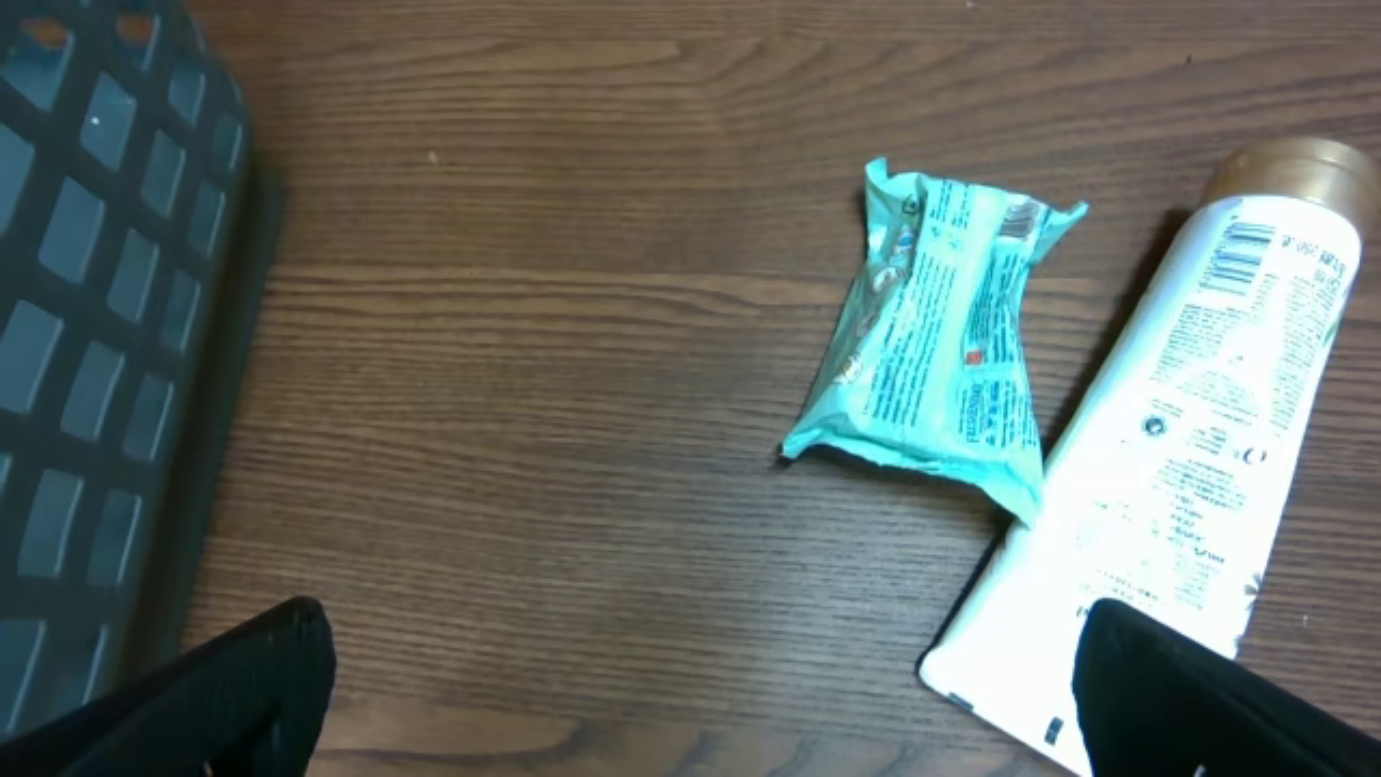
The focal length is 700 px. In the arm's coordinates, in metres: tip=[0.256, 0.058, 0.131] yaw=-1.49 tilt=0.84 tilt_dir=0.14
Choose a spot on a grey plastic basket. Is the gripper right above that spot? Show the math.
Grey plastic basket: at (126, 180)
Spot straight below the gripper: (717, 658)
Offset right in the image ≈ -0.166 m
Offset up in the image ≈ 0.125 m
Image right, in the arm's axes = (cos(yaw), sin(yaw)) = (cos(-1.49), sin(-1.49)) = (0.081, -0.997)
Image up, in the arm's axes = (-sin(yaw), cos(yaw)) = (0.997, 0.081)
Move = offset right × image right + offset up × image up = -0.166 × (0.081, -0.997) + 0.125 × (0.997, 0.081) = (0.111, 0.176) m
Goal = tip + move = (0.256, 0.058) + (0.111, 0.176) = (0.367, 0.234) m
Distance to move = √(0.111² + 0.176²) = 0.208 m
Lined up (within 0.02 m)? 0.208 ≥ 0.02, so no
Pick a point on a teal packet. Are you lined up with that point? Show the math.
Teal packet: at (918, 402)
Spot straight below the gripper: (717, 658)
Offset right in the image ≈ 0.064 m
Offset up in the image ≈ 0.075 m
Image right, in the arm's axes = (cos(yaw), sin(yaw)) = (cos(-1.49), sin(-1.49)) = (0.081, -0.997)
Image up, in the arm's axes = (-sin(yaw), cos(yaw)) = (0.997, 0.081)
Move = offset right × image right + offset up × image up = 0.064 × (0.081, -0.997) + 0.075 × (0.997, 0.081) = (0.080, -0.058) m
Goal = tip + move = (0.256, 0.058) + (0.080, -0.058) = (0.336, 0.000) m
Distance to move = √(0.080² + (-0.058)²) = 0.099 m
Lined up (within 0.02 m)? 0.099 ≥ 0.02, so no
